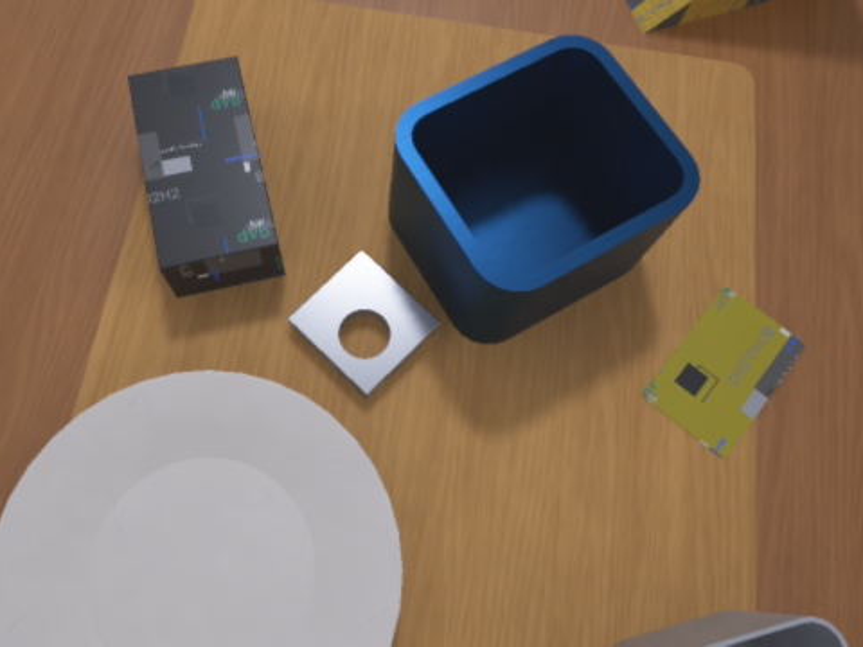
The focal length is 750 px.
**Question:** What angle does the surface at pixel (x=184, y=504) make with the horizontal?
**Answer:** 0°

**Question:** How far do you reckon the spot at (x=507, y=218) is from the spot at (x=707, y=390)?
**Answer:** 6 inches

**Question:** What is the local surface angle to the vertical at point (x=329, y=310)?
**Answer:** 90°

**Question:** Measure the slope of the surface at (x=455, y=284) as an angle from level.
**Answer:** 90°

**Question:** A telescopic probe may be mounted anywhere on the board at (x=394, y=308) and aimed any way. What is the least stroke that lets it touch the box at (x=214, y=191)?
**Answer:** 1 inch

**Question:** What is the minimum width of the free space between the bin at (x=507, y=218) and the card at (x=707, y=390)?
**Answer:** 2 inches

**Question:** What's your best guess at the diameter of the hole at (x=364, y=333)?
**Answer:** 1 inch

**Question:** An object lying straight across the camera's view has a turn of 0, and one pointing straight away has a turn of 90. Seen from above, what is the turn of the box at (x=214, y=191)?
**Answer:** 75°

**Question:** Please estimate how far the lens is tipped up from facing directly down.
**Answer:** 20°

